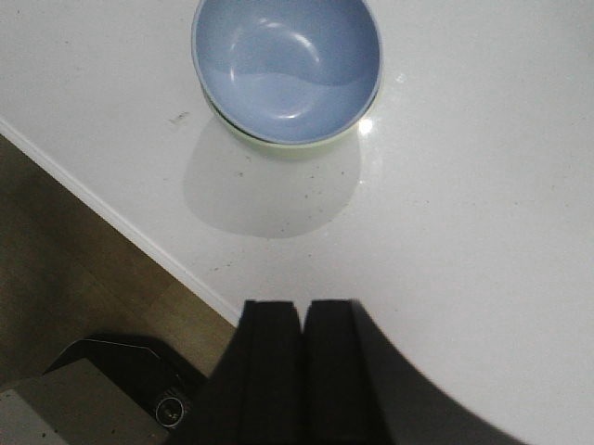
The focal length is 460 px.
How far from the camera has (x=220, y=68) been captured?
0.35m

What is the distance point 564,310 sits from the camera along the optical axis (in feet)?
1.09

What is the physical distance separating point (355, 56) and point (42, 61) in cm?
27.5

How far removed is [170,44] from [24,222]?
93.5cm

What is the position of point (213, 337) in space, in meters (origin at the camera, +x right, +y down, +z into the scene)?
(-0.184, 0.287, 1.041)

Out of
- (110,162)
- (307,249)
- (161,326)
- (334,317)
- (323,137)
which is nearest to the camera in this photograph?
(334,317)

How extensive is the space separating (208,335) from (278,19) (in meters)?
0.83

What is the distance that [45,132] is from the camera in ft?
1.25

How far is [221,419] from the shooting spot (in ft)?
0.24

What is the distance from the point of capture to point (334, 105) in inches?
14.25

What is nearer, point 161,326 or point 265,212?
point 265,212

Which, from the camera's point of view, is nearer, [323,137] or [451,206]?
[323,137]

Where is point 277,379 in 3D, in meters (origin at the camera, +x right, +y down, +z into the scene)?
(-0.003, 0.031, 0.084)

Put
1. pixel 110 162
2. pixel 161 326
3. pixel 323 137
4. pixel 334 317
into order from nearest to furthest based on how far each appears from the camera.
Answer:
1. pixel 334 317
2. pixel 323 137
3. pixel 110 162
4. pixel 161 326

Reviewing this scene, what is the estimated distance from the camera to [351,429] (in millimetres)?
75

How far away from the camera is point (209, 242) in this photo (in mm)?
348

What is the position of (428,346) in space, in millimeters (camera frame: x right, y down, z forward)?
(94, 94, 322)

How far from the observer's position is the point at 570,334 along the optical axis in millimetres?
326

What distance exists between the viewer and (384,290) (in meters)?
0.34

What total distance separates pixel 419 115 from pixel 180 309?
0.83 metres

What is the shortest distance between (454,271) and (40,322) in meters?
1.02

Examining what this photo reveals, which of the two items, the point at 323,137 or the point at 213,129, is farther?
the point at 213,129

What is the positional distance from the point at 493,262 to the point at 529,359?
70 mm
